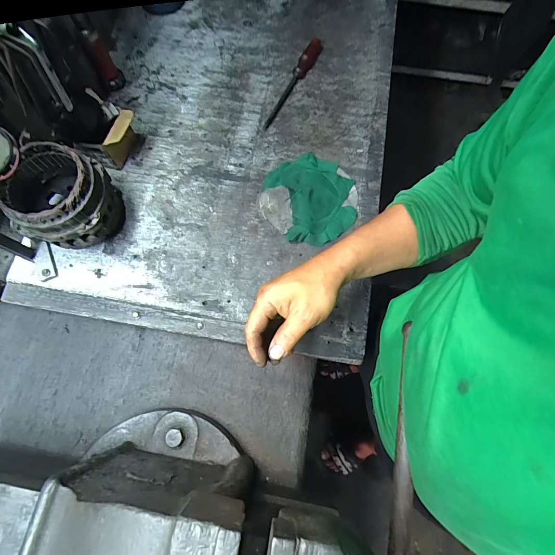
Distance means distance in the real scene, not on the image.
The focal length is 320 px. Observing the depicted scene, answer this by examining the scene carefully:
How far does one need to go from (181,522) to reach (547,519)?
23.0cm

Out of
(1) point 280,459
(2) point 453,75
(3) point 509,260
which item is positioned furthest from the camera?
(2) point 453,75

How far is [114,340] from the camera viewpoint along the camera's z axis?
516 millimetres

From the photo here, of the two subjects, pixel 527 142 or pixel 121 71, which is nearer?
pixel 527 142

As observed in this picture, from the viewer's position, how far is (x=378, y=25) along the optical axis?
27.00 inches

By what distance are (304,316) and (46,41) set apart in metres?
0.451

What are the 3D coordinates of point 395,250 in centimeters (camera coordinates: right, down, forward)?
(14.4, -3.3, 38.8)

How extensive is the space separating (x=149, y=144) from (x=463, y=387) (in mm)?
609

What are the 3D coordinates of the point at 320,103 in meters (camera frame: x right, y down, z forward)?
(0.085, -0.342, 0.622)

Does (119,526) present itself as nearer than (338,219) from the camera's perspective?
Yes

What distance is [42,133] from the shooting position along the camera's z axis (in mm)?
501

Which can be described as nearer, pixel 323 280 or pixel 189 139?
pixel 323 280

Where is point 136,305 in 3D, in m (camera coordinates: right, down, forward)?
(-0.224, 0.044, 0.503)

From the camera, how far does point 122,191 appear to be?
0.559 meters

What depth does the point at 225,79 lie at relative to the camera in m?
0.630

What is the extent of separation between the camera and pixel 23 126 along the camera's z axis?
0.485m

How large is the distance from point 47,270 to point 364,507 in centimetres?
125.5

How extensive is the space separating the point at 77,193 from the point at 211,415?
0.366m

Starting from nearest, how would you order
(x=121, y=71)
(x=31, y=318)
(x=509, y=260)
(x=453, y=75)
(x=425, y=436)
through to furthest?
(x=509, y=260)
(x=425, y=436)
(x=31, y=318)
(x=121, y=71)
(x=453, y=75)

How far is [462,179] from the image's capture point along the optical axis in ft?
1.228

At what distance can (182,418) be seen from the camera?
0.446 meters

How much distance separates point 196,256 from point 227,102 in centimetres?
32.1

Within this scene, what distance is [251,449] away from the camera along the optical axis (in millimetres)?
461
